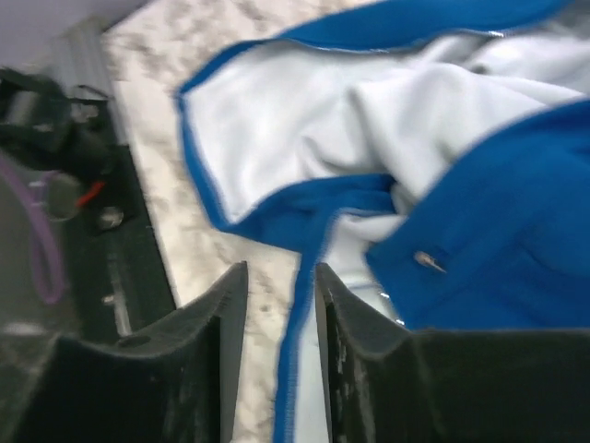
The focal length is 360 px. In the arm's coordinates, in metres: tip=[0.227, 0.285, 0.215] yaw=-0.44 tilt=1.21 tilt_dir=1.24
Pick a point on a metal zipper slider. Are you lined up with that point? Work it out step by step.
Metal zipper slider: at (420, 257)
Going straight down, the gripper lands at: (354, 313)
Gap right in the image: about 0.061 m
Gap up in the image: about 0.033 m
Image right, in the arm's axes = (cos(yaw), sin(yaw)) = (cos(-0.44), sin(-0.44)) = (0.905, -0.426)
Image up, in the arm's axes = (-sin(yaw), cos(yaw)) = (0.426, 0.905)
Move = gap right * image right + gap up * image up = 0.061 * (0.905, -0.426) + 0.033 * (0.426, 0.905) = (0.069, 0.004) m
Target = tip + move = (0.227, 0.285) + (0.069, 0.004) = (0.296, 0.289) m
Distance to move = sqrt(0.069^2 + 0.004^2) = 0.069 m
Lined up (within 0.02 m)? 0.069 >= 0.02, so no
